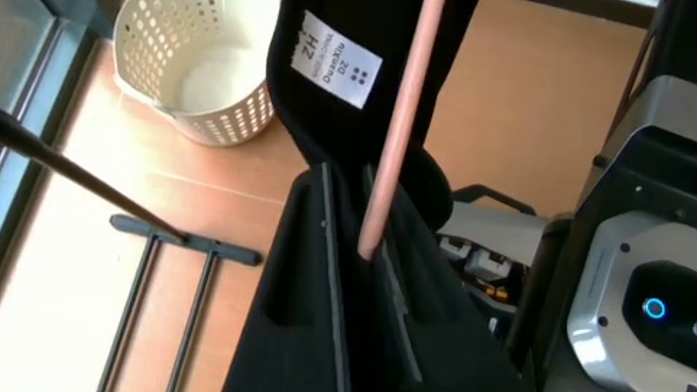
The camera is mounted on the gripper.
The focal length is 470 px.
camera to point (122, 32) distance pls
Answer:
1.0 m
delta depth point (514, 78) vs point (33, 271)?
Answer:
0.3 m
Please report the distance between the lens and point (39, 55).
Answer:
1.2 m
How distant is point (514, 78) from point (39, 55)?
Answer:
1.4 m
